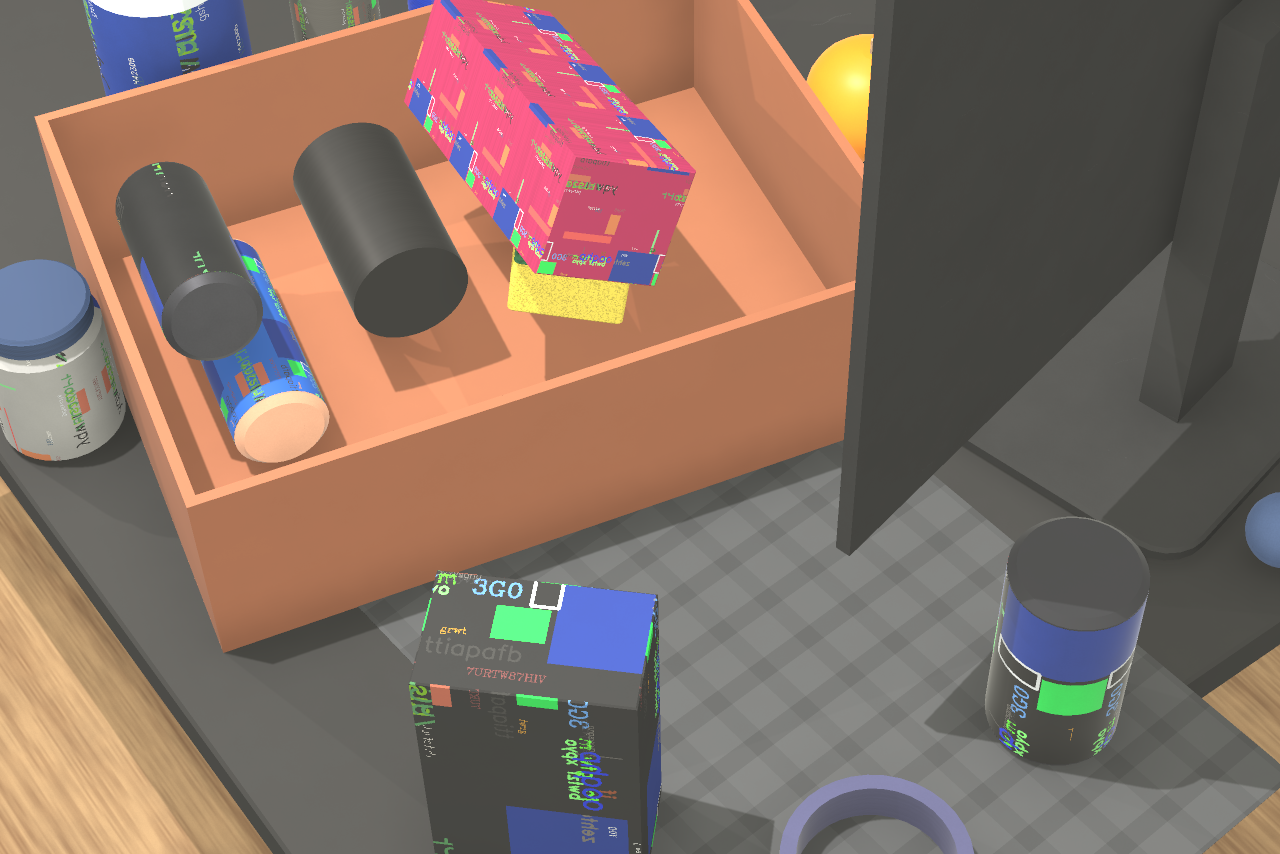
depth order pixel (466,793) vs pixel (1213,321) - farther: Pixel (1213,321).
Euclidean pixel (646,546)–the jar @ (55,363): 1.1 ft.
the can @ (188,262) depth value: 4.2 ft.
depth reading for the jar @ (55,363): 4.2 ft.
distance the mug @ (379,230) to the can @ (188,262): 0.4 ft.
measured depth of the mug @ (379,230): 4.3 ft.
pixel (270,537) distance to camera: 4.0 ft.
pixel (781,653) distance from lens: 4.1 ft.
